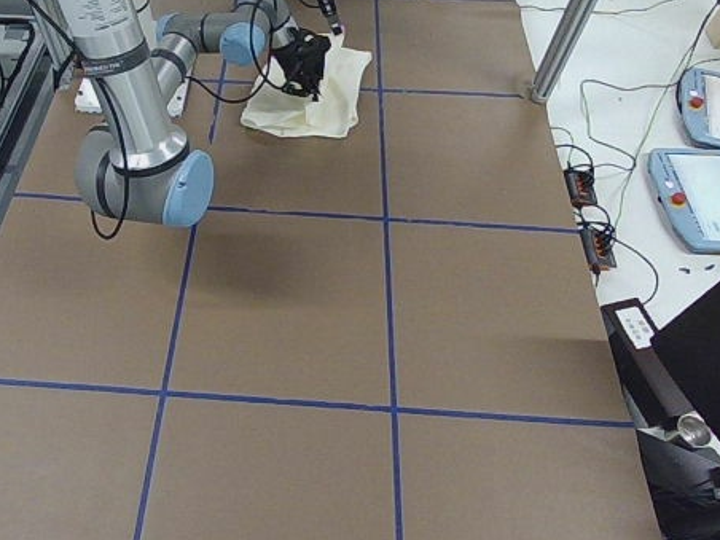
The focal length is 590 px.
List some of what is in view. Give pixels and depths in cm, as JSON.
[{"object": "small orange circuit board", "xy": [580, 183], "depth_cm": 138.0}]
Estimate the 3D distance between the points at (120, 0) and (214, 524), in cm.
76.0
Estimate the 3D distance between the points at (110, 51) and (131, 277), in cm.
54.1
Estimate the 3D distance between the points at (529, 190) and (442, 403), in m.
0.543
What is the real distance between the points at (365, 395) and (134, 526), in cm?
42.5
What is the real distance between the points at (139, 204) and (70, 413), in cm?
41.0
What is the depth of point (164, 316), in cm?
110.9
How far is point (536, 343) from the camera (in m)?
1.081
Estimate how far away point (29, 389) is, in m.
1.026
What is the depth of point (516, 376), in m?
1.039
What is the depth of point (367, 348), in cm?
107.4
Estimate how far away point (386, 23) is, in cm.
162.9
